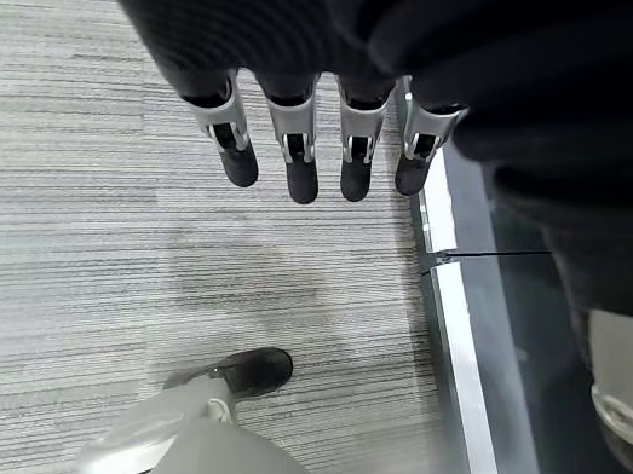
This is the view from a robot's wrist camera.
depth of pixel 145,317: 54.8cm
pixel 467,200 range from camera: 52.4cm
farther target (pixel 446,121, pixel 393,213): pixel 393,213
